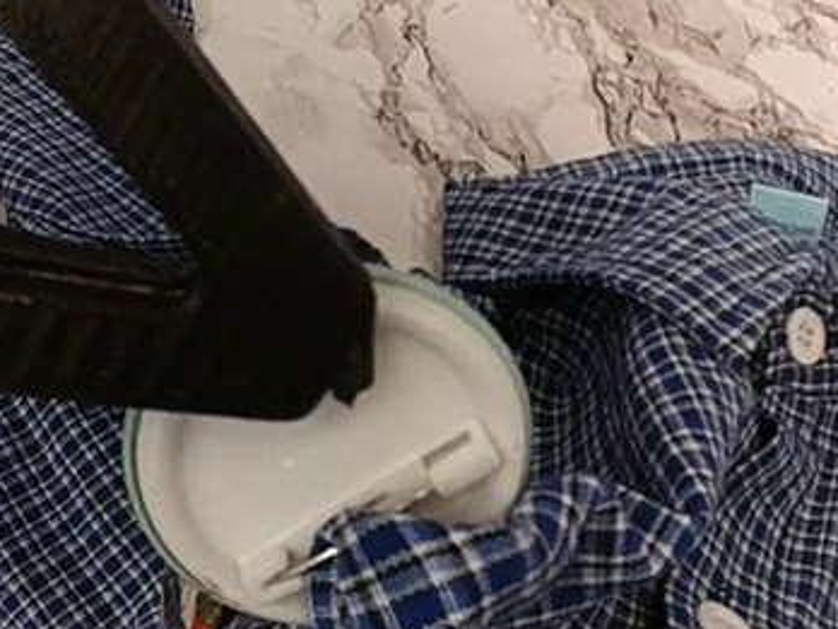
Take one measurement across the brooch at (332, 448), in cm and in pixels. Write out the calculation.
Real size ~ 4.1 cm
Edges: (151, 544), (512, 354)
Apparent size = sqrt((512 - 151)**2 + (544 - 354)**2) = 408 px
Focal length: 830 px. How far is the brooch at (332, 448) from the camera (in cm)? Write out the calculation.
Depth = focal length * real size / apparent size = 830 * 4.1 / 408 = 8.3 cm
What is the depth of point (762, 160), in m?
0.222
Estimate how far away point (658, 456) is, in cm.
12.7
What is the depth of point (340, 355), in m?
0.074
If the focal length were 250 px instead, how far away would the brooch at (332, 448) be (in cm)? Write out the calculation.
Depth = focal length * real size / apparent size = 250 * 4.1 / 408 = 2.5 cm
